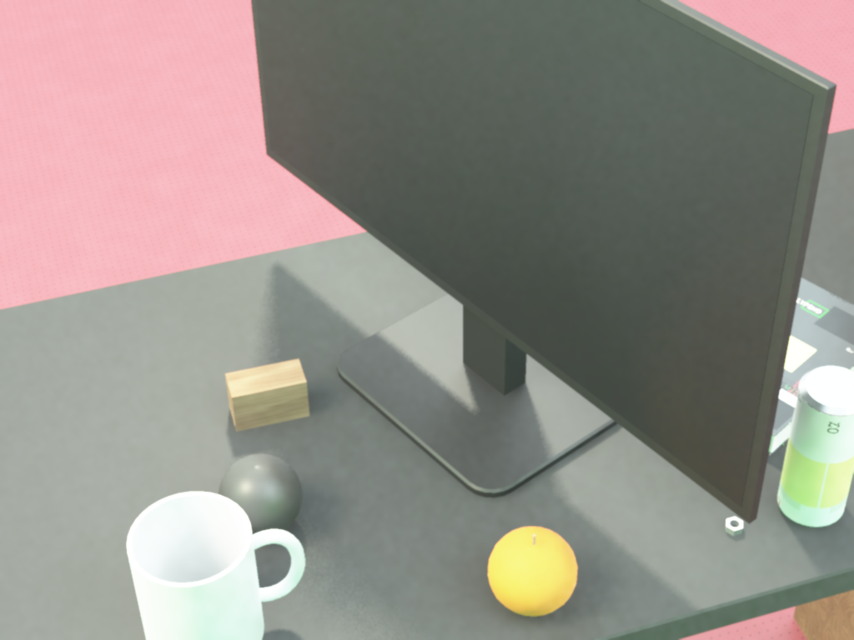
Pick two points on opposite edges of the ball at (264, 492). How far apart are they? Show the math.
True size ≈ 6.4 cm
Endpoints: (238, 460), (290, 523)
Size in the image = √((290 - 238)² + (523 - 460)²) = 82 px
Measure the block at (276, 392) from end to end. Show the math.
True size ≈ 6.6 cm
Endpoints: (229, 402), (306, 386)
Size in the image = √((306 - 229)² + (402 - 386)²) = 79 px
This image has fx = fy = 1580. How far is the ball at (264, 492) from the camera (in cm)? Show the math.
Distance = focal length × true size / size in the image = 1580 × 6.4 / 82 = 123.3 cm
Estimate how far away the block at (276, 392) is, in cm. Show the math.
Distance = focal length × true size / size in the image = 1580 × 6.6 / 79 = 132.0 cm
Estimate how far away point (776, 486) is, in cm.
129.9
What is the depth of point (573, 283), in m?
1.19
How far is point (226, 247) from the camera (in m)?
2.94
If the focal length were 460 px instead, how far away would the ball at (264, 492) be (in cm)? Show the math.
Distance = focal length × true size / size in the image = 460 × 6.4 / 82 = 35.9 cm
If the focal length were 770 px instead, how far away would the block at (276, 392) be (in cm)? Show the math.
Distance = focal length × true size / size in the image = 770 × 6.6 / 79 = 64.3 cm
